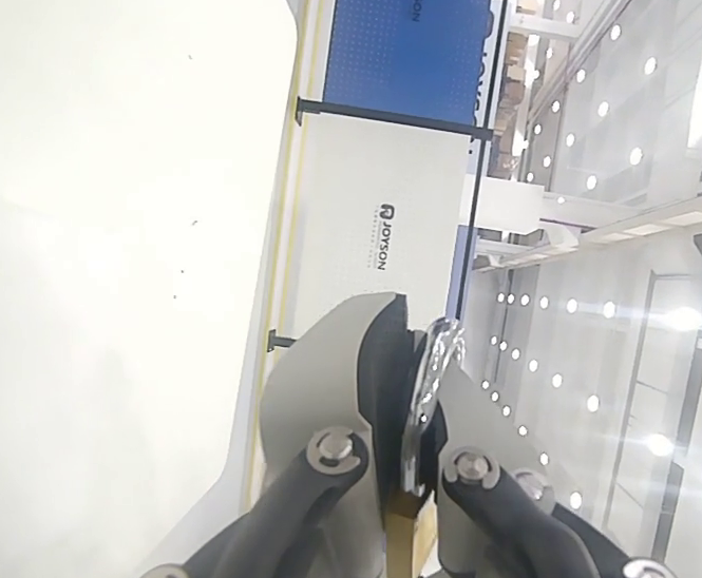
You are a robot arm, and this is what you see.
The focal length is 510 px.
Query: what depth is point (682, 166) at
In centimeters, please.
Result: 454.3 cm
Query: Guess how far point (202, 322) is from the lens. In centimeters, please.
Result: 53.4 cm
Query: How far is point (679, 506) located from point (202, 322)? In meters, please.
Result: 5.428 m
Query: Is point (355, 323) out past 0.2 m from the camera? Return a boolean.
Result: false
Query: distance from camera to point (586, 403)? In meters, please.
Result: 5.777 m
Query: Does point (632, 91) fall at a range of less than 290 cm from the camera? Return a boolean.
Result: false
